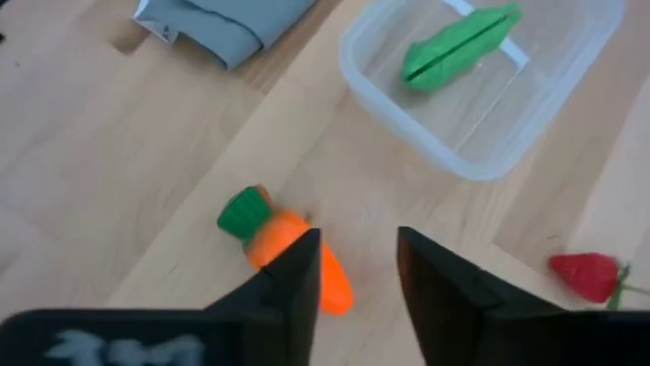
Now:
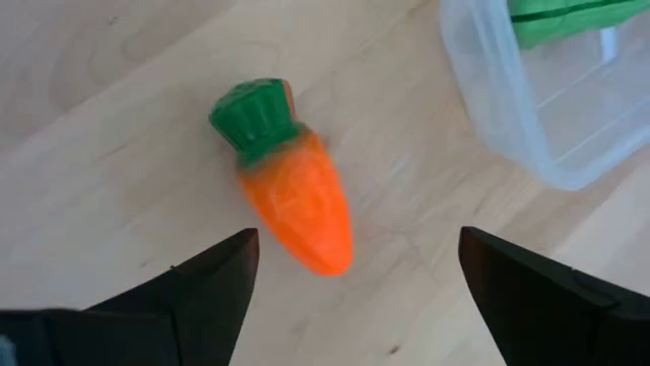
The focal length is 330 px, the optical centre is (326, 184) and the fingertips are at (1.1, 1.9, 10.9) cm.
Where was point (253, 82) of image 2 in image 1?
[237, 193]
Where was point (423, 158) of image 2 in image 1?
[393, 198]
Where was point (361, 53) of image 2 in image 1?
[315, 144]
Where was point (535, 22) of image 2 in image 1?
[421, 75]
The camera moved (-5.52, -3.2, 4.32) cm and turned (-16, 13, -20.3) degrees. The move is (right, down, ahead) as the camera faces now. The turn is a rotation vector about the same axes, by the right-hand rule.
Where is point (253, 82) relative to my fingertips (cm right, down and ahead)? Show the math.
In image 1: (237, 193)
Lens distortion: small
With the camera's turn undone = (237, 193) rotated by (16, -13, 20.3) degrees = (165, 46)
Shift in x = 165 - 253 = -88 px
Pixels from centre = 165 - 326 = -161 px
Depth = (focal length * move right - pixels from centre * move ahead) / shift = (330 * (-5.52) - (-161) * 4.32) / (-88) = (-1821.6 - (-695.52)) / (-88) = -1126.08 / (-88) = 12.8 cm
Right of the camera = (x - centre x) * depth / focal length = (253 - 326) * 12.8 / 330 = -2.8 cm
Down from the camera = (y - centre y) * depth / focal length = (82 - 184) * 12.8 / 330 = -4.0 cm
From the fingertips = (right, down, depth) - fingertips = (-2.8, -4.0, 12.8) - (1.1, 1.9, 10.9) = (-3.9, -5.9, 1.9) cm
Would the fingertips close on that exact spot? no
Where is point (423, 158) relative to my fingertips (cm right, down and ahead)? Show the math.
In image 1: (393, 198)
Lens distortion: small
With the camera's turn undone = (393, 198) rotated by (16, -13, 20.3) degrees = (326, 116)
Shift in x = 326 - 423 = -97 px
Pixels from centre = 326 - 326 = 0 px
Depth = (focal length * move right - pixels from centre * move ahead) / shift = (330 * (-5.52) - 0 * 4.32) / (-97) = (-1821.6 - 0) / (-97) = -1821.6 / (-97) = 18.8 cm
Right of the camera = (x - centre x) * depth / focal length = (423 - 326) * 18.8 / 330 = 5.5 cm
Down from the camera = (y - centre y) * depth / focal length = (158 - 184) * 18.8 / 330 = -1.5 cm
From the fingertips = (right, down, depth) - fingertips = (5.5, -1.5, 18.8) - (1.1, 1.9, 10.9) = (4.4, -3.4, 7.9) cm
Would the fingertips close on that exact spot? no
